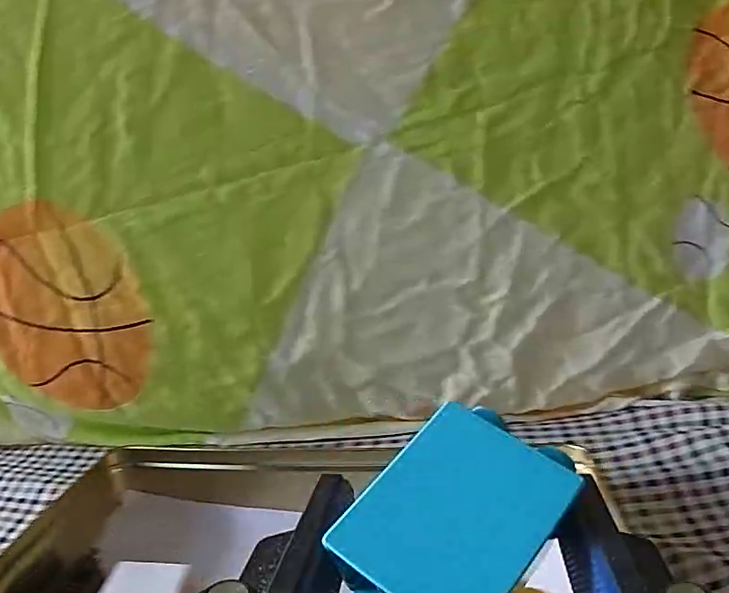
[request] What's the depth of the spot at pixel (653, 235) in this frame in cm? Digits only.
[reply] 37.3
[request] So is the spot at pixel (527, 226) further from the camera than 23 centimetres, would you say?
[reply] yes
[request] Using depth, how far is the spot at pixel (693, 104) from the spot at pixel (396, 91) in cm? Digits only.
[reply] 22.6
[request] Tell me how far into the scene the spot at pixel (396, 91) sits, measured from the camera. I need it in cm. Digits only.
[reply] 34.9
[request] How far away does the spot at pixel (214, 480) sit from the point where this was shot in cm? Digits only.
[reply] 31.5
